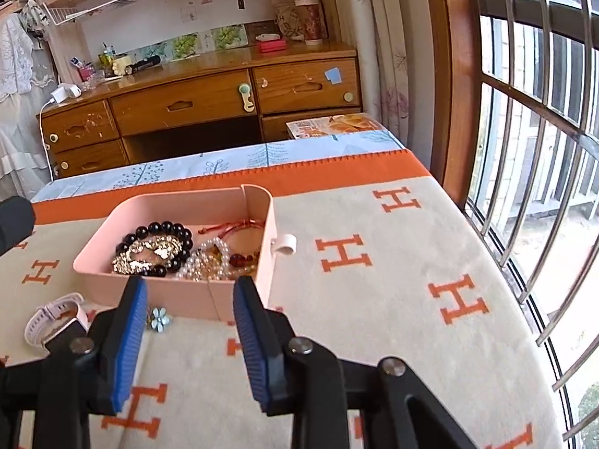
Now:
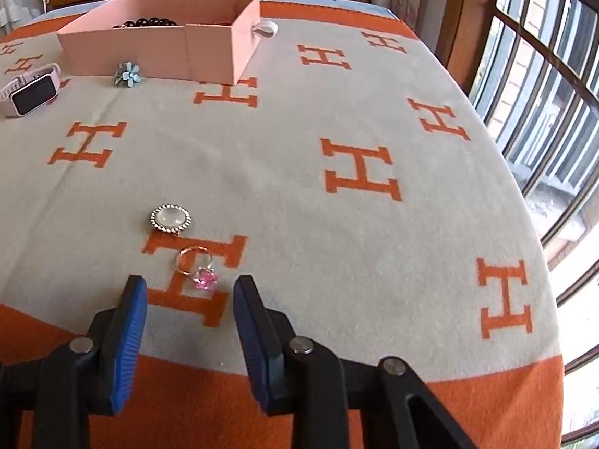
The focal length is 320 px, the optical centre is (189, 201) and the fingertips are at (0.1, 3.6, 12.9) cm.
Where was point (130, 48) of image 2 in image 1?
[154, 291]
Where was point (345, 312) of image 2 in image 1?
out of view
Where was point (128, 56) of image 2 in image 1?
[153, 297]
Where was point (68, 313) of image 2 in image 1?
out of view
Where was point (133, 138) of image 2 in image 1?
[177, 405]
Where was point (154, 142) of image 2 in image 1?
[198, 409]
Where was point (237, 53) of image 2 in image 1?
[261, 283]
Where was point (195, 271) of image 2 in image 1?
out of view
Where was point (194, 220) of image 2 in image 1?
out of view
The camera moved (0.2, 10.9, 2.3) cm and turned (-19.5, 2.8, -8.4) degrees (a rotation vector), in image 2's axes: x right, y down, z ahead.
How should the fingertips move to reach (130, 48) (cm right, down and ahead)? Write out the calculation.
Same point in image 1: (154, 291)
Lens distortion: too large to triangulate
Estimated depth ≈ 24.0 cm
Right of the camera ≈ -4.9 cm
Down from the camera ≈ -12.7 cm
Offset = (right, down, depth) − fingertips = (-4.9, -12.7, 24.0) − (0.1, 3.6, 12.9) = (-5.0, -16.3, 11.1) cm
Between the fingers? no
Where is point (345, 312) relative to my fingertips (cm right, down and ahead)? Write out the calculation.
Same point in image 1: out of view, so can't triangulate
Estimated depth ≈ 11.6 cm
Right of the camera ≈ 6.5 cm
Down from the camera ≈ 4.6 cm
Offset = (right, down, depth) − fingertips = (6.5, 4.6, 11.6) − (0.1, 3.6, 12.9) = (6.4, 1.0, -1.3) cm
Between the fingers? no
